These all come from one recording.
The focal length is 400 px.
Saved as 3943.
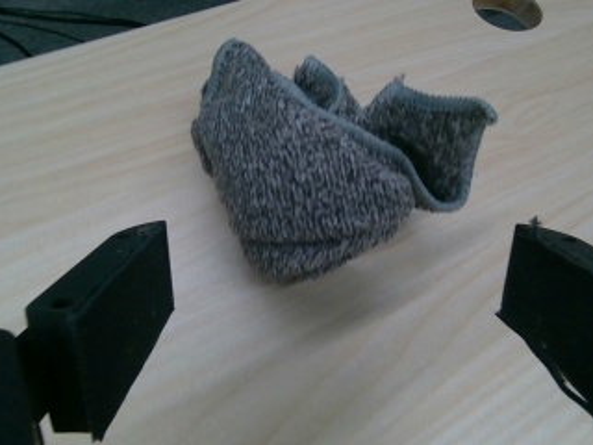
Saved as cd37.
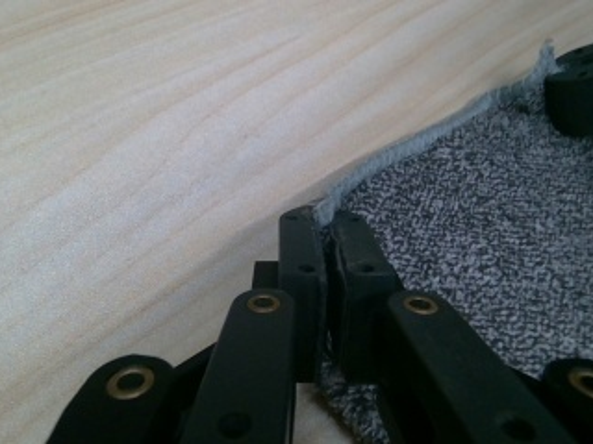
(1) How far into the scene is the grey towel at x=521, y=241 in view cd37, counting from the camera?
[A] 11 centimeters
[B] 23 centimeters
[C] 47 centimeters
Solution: [A]
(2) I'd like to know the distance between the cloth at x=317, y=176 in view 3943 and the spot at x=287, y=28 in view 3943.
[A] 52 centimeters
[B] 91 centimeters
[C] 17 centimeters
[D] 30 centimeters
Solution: [C]
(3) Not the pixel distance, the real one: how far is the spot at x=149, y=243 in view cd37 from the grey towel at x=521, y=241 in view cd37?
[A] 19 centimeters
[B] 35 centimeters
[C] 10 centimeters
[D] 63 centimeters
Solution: [C]
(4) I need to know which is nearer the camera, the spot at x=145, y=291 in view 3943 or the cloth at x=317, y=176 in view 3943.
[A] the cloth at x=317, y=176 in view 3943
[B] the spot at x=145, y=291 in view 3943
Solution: [B]
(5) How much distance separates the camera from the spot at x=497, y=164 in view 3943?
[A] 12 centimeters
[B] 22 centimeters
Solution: [B]
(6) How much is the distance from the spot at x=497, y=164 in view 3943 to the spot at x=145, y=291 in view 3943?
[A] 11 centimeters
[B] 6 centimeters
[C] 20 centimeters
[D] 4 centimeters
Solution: [C]
